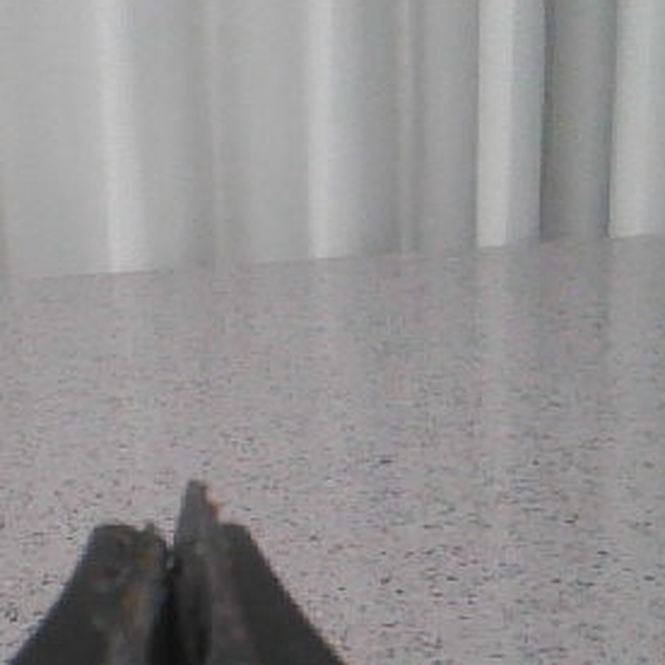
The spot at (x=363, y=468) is 0.0 cm above the table.
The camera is 17.4 cm above the table.
